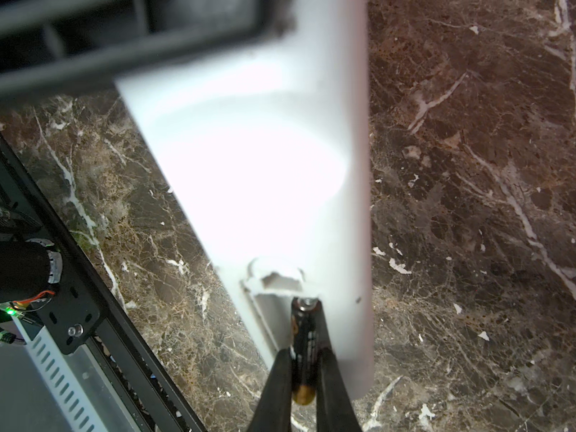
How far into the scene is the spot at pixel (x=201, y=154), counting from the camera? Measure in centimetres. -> 5.1 centimetres
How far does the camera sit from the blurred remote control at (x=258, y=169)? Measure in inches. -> 2.0 inches
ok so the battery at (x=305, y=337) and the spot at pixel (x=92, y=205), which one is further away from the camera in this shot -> The spot at pixel (x=92, y=205)
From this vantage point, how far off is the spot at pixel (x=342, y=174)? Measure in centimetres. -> 4.7 centimetres
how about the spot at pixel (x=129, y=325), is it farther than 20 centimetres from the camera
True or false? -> True
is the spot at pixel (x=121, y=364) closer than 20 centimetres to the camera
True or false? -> False
